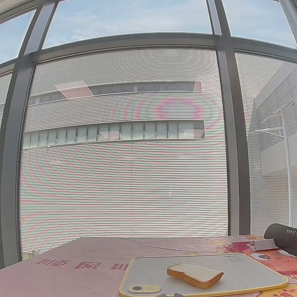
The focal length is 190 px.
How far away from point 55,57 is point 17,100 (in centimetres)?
43.7

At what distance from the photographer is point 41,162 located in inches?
48.47

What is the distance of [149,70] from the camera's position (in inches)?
51.55

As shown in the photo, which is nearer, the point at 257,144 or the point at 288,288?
the point at 288,288

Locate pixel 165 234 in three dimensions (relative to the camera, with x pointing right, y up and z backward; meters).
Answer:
(0.094, -0.477, -1.011)

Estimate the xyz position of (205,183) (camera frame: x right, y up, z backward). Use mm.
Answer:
(324, -192, -1066)

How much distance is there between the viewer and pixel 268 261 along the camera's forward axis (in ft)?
1.046

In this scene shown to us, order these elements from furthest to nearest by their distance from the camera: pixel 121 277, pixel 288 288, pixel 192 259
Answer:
pixel 192 259
pixel 121 277
pixel 288 288

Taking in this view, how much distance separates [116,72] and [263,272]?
1.370 meters

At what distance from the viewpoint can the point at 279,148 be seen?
1.057m

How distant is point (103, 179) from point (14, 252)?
806 millimetres

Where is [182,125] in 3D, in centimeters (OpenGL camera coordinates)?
(20.0, 13.9, -117.5)

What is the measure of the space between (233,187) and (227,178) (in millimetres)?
75

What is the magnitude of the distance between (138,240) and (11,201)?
1029mm

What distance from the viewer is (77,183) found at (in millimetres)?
1153

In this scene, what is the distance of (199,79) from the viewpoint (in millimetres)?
1254

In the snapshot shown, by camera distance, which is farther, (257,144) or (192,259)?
(257,144)

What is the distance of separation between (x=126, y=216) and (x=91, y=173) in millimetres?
337

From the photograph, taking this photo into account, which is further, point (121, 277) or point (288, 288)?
point (121, 277)

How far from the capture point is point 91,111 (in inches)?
50.09

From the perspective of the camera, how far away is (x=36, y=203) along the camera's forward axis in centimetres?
115.8

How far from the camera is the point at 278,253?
0.358m

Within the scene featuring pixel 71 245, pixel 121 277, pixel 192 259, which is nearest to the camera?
pixel 121 277
